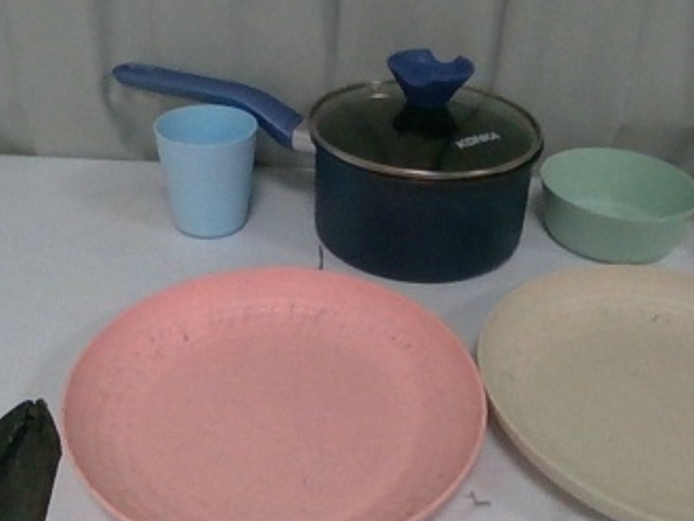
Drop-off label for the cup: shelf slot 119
Input: Taking the pink plate at column 276, row 413 as the reference, how far behind it is the spot at pixel column 157, row 182 in depth? (Unit: cm) Just the number.
Output: 23.3
Input: Measure how far the spot at pixel column 372, row 351 and the pink plate at column 276, row 413 are from each other. (Unit: cm) Just the number.
Output: 8.0
Input: Quick one: the spot at pixel column 611, row 363 or the spot at pixel column 136, row 174, which is farther out from the camera?
Output: spot at pixel column 136, row 174
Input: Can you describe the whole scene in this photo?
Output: A pink plate and a beige plate sit at the front of a pale tabletop, with the beige one running off the right edge. Behind them are a light blue cup, a dark blue saucepan with a glass lid and a blue handle, and a light green bowl. A pale grey curtain-like backdrop hangs behind the table, and a dark gripper tip shows at the lower left.
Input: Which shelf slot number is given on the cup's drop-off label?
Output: Slot 119
Input: Depth to the spot at pixel column 163, row 469, please. (Unit: cm) Just the number.
Output: 43.3
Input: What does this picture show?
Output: It shows a lidded dark blue saucepan, a light blue cup, a green bowl and two plates, one pink and one beige, on a pale tabletop.
